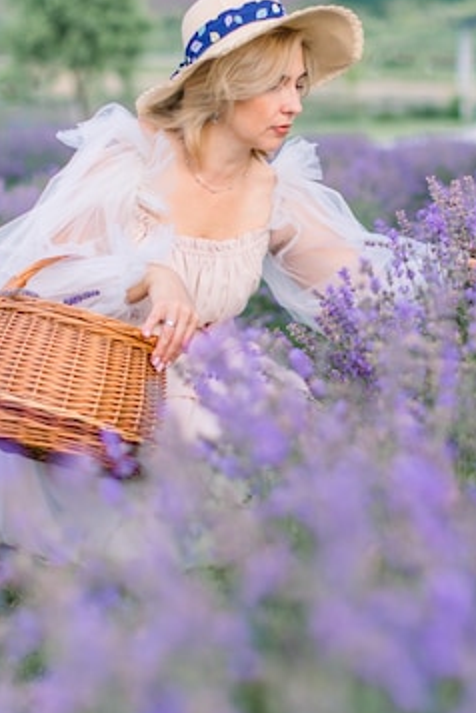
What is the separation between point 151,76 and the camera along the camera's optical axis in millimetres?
27974

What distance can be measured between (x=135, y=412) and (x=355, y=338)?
16.2 inches

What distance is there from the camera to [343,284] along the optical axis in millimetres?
2747

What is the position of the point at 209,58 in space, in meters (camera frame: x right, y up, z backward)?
(-0.06, 0.59, -2.85)

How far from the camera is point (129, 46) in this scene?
25.2 metres

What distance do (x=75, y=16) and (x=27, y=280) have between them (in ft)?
75.6

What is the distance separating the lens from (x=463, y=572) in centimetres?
130

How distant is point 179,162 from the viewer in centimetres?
310

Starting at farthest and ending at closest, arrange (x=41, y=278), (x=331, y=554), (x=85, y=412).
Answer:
1. (x=41, y=278)
2. (x=85, y=412)
3. (x=331, y=554)

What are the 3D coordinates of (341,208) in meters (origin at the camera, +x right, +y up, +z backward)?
(0.24, 0.34, -3.34)

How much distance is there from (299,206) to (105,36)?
22458 mm

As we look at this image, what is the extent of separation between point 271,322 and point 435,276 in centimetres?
206

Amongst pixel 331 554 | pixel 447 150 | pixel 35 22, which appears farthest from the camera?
pixel 35 22

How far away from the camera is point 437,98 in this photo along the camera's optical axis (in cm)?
2702

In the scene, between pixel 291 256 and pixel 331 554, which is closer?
pixel 331 554

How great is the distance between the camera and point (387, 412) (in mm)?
1786

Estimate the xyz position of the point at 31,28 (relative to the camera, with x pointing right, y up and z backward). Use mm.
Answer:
(-3573, 5660, -24798)

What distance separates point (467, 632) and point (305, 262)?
213 cm

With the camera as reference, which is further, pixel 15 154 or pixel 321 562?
pixel 15 154

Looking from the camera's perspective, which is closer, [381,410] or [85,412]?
[381,410]

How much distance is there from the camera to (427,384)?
2062mm

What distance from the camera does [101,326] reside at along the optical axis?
260 cm

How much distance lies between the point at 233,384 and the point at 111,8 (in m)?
24.2
